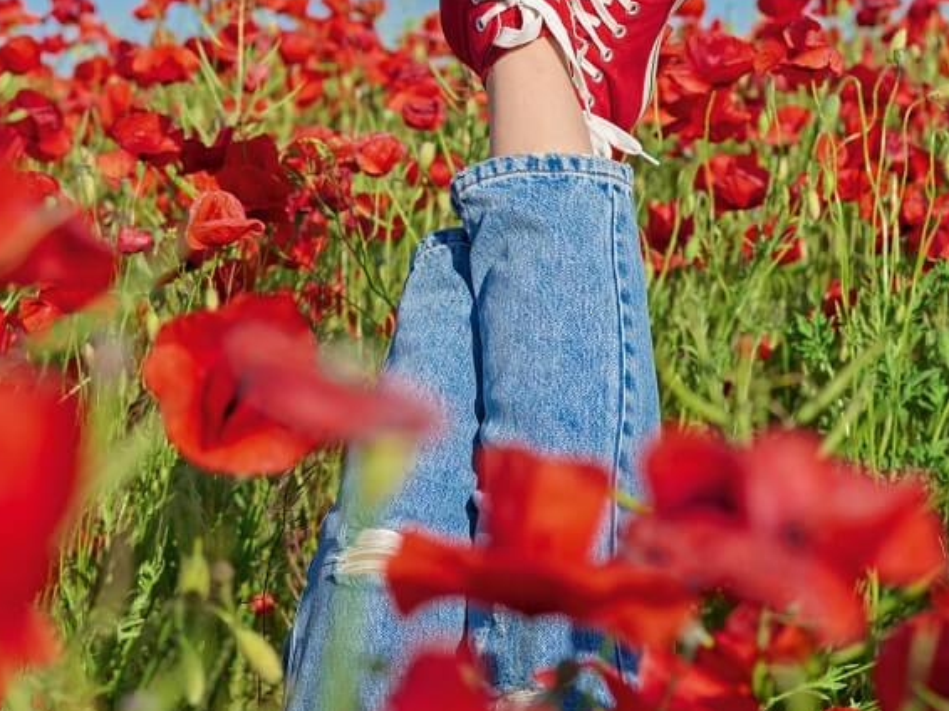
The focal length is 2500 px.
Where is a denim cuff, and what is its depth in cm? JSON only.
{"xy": [540, 168], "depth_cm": 148.7}
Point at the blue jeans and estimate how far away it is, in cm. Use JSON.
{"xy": [492, 381], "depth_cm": 142.8}
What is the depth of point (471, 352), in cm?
146.9
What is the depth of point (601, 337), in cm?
142.3
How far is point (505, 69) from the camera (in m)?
1.689
